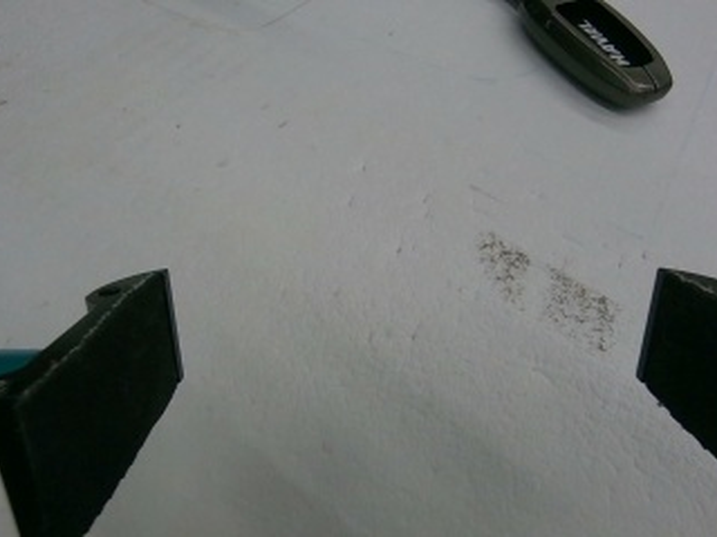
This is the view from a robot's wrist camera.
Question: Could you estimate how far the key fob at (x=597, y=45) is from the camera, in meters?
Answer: 0.220 meters.

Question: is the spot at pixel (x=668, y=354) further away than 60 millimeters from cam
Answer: Yes.

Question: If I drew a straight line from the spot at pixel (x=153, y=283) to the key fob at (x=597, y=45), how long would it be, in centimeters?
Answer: 22.3 centimeters.

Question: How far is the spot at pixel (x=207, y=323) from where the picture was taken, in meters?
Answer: 0.152 meters.

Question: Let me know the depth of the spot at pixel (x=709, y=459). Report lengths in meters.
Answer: 0.132 meters.

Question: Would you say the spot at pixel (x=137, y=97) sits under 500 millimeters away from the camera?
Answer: Yes.

